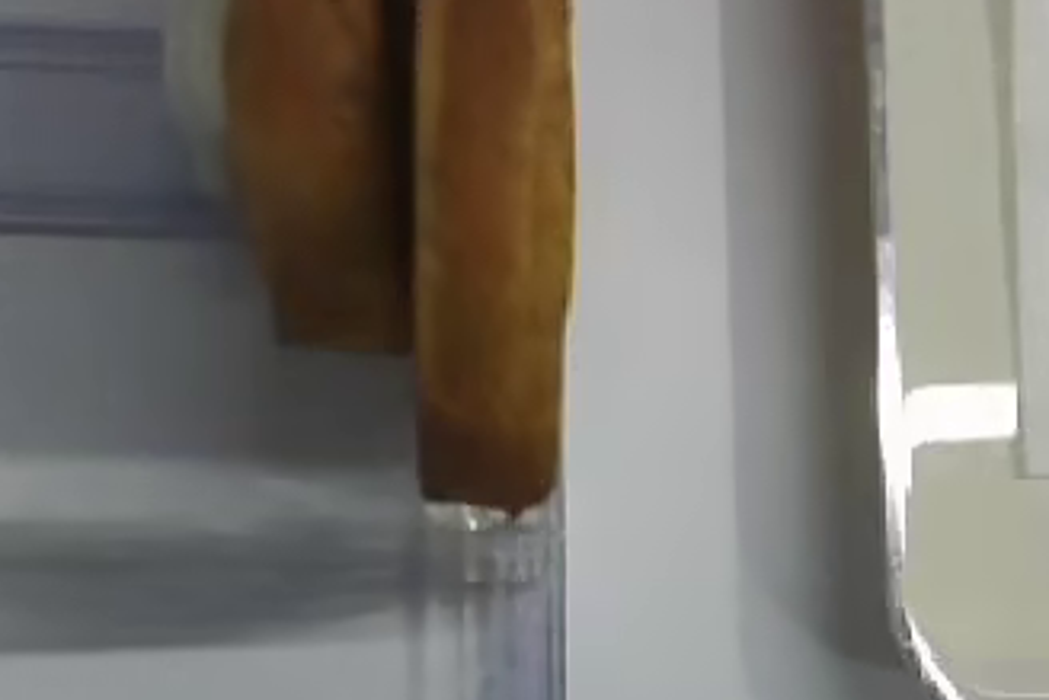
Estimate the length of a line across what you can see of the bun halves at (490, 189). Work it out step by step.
True size ~ 1.8 cm
Edges: (413, 190), (572, 189)
Size in pixels = sqrt((572 - 413)**2 + (190 - 189)**2) = 159 px
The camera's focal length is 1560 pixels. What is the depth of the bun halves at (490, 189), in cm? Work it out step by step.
Depth = focal length * true size / size in pixels = 1560 * 1.8 / 159 = 17.7 cm
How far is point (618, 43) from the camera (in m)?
0.29
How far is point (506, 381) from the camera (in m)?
0.19
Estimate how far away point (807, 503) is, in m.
0.28
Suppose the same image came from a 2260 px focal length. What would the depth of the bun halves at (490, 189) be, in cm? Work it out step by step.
Depth = focal length * true size / size in pixels = 2260 * 1.8 / 159 = 25.6 cm
